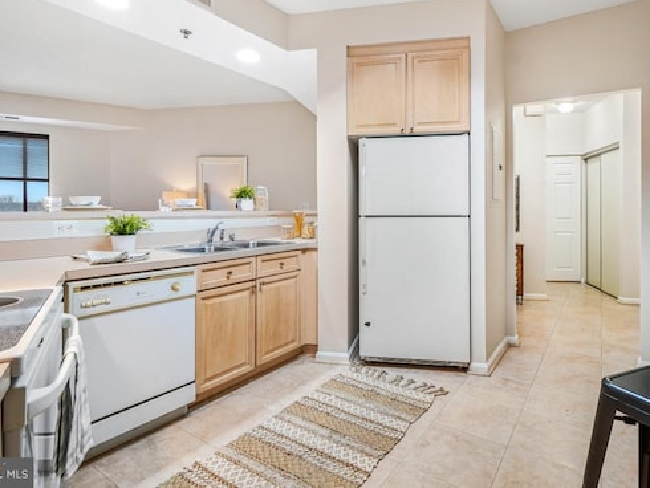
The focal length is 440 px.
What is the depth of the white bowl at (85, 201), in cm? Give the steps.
Edge pixels: (69, 200), (101, 200)
True size ≈ 21.3 cm
Apparent size = 101 − 69 = 32 px
Depth = focal length × true size / apparent size = 440 × 21.3 / 32 = 292.9 cm
